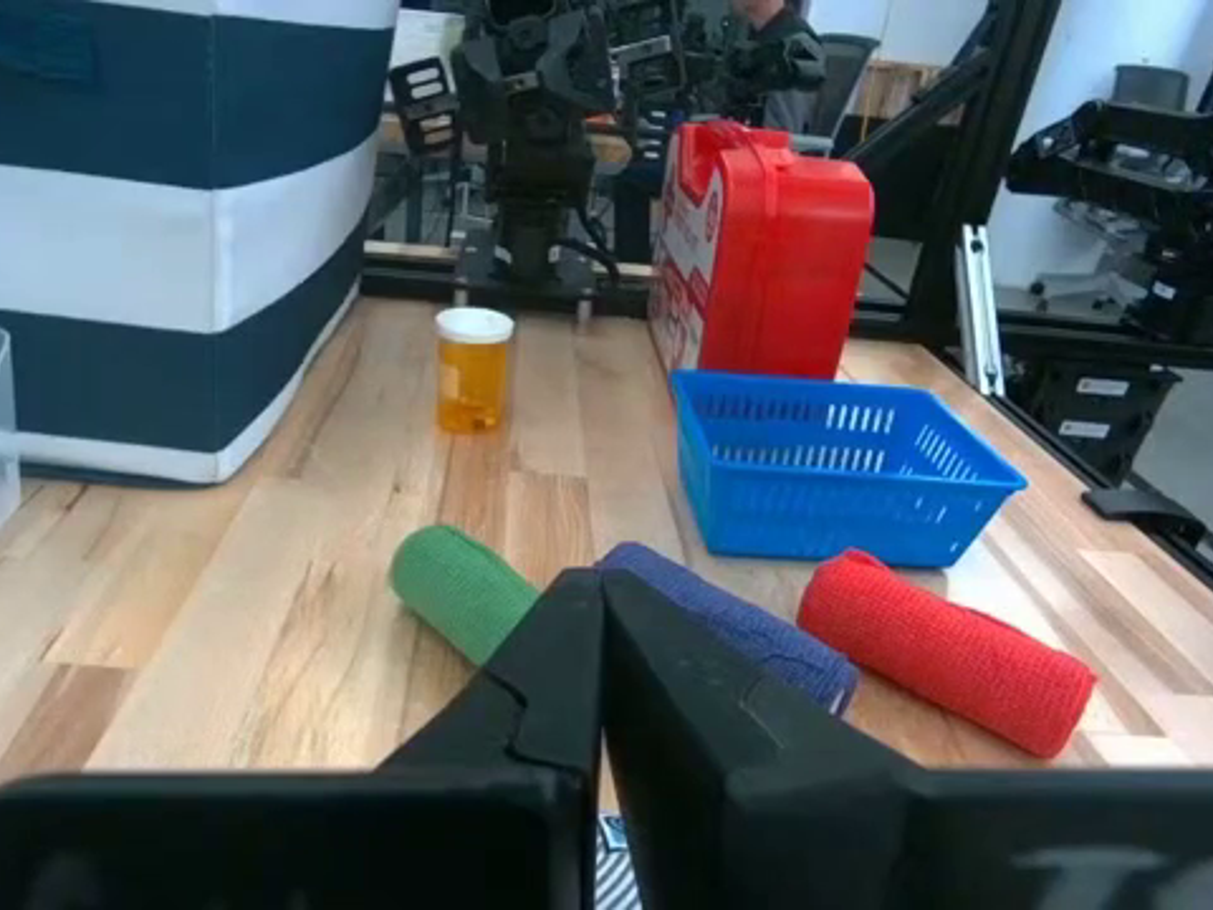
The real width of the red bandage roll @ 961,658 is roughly 3.8cm.
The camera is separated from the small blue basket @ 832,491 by 37.4cm.
